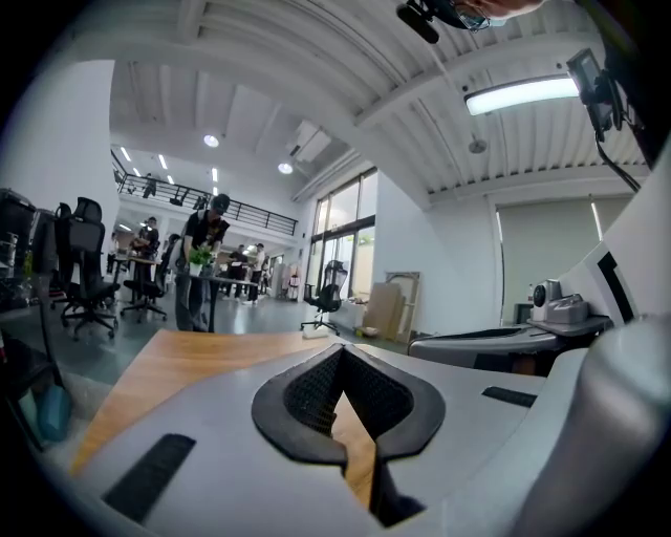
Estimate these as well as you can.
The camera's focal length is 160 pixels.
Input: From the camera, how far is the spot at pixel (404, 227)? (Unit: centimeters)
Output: around 293.9 centimeters
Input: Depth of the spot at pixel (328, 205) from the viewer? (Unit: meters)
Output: around 5.563 meters
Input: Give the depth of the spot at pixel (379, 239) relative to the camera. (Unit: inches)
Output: around 131.9 inches
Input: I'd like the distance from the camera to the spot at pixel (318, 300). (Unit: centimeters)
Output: around 240.0 centimeters
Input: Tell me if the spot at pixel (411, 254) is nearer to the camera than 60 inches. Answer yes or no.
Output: no
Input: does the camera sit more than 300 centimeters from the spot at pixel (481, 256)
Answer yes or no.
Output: no
